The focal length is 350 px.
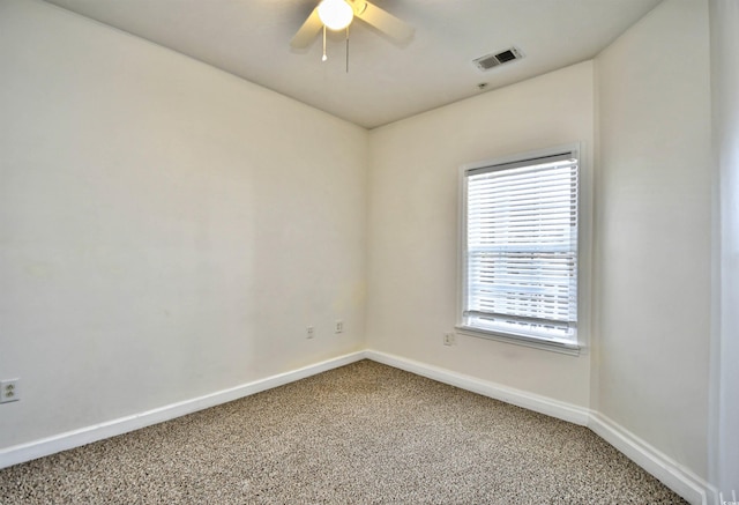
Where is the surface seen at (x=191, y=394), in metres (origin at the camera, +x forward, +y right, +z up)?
(2.60, -1.34, -1.07)

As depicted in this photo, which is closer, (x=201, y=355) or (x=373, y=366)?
(x=201, y=355)

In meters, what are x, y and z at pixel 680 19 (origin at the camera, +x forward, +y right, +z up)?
(1.83, 1.65, 1.24)

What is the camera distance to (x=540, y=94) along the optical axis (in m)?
2.73

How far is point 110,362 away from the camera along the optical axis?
7.35ft

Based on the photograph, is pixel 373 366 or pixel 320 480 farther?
pixel 373 366

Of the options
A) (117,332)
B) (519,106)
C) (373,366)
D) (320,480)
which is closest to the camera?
(320,480)

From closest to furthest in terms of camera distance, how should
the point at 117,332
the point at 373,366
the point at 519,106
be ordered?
the point at 117,332, the point at 519,106, the point at 373,366

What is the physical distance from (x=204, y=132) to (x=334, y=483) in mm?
2553

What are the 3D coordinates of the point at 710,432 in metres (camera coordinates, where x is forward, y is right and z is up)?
(1.55, 1.54, -0.81)

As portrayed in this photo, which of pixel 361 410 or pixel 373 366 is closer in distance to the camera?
pixel 361 410

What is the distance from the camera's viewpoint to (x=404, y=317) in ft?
12.0

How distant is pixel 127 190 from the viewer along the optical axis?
7.56 ft

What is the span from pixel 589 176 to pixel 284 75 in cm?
248

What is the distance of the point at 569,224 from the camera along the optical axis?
8.36 ft

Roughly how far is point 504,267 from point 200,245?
2.46 m

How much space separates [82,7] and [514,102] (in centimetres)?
305

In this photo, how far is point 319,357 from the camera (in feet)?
11.5

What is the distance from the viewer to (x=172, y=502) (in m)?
1.66

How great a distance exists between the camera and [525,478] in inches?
73.7

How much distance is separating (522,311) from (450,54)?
2035mm

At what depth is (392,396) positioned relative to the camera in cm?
293

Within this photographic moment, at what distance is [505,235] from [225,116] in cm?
249
